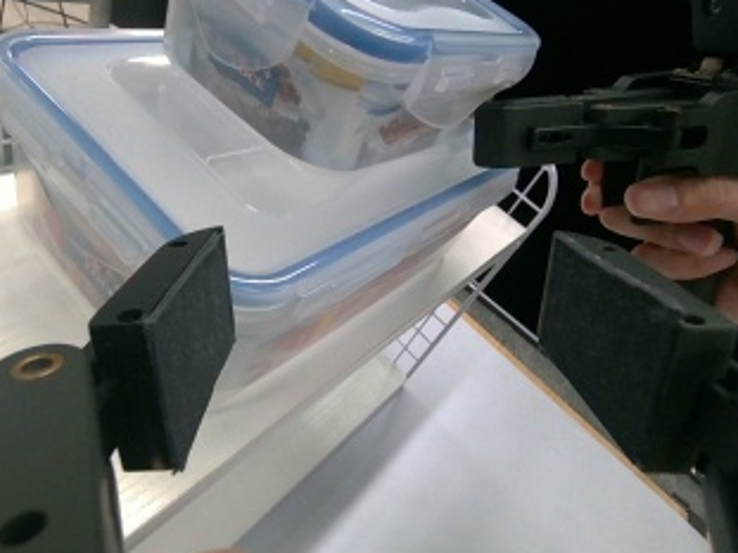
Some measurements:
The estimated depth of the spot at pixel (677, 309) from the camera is 76 millimeters.
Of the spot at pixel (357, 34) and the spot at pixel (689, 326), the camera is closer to the spot at pixel (689, 326).
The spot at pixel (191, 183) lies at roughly 143 millimeters from the camera.
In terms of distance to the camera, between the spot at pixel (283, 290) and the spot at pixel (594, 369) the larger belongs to the spot at pixel (283, 290).
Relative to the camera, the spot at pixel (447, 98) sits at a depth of 170 millimeters.
